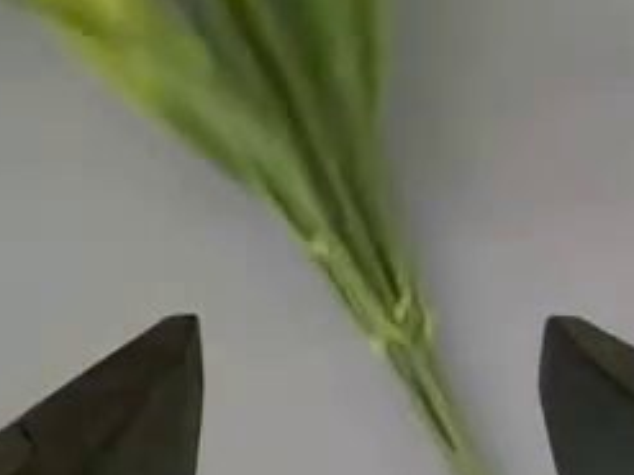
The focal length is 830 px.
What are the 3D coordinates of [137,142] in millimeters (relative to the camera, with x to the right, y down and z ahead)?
(-36, -19, 164)

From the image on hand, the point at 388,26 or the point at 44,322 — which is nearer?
the point at 388,26

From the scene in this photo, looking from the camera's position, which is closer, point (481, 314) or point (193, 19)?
point (193, 19)

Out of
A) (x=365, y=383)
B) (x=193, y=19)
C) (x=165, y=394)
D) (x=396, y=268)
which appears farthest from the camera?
(x=365, y=383)

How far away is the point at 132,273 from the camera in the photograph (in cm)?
17.7

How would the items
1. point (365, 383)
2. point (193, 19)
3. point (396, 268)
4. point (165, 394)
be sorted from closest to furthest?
point (165, 394)
point (193, 19)
point (396, 268)
point (365, 383)

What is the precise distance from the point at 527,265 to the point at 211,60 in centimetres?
7.6

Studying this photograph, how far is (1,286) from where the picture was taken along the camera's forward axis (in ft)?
0.592

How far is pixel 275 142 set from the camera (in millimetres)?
148

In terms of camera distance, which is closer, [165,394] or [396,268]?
[165,394]

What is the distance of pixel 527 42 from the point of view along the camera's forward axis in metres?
0.151

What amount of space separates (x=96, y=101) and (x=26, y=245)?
37 mm

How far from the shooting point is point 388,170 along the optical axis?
162mm

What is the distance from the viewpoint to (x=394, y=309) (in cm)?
16.7

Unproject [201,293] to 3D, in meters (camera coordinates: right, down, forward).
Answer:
(-0.025, 0.012, 0.178)

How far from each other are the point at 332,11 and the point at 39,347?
101 mm

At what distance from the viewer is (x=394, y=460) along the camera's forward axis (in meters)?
0.193

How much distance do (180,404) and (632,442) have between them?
0.152ft

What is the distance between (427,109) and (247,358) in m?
0.068

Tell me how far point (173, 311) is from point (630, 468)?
0.115 meters

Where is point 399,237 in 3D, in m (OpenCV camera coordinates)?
(0.016, 0.000, 0.165)

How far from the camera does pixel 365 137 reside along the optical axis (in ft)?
0.506

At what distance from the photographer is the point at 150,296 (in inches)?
7.04
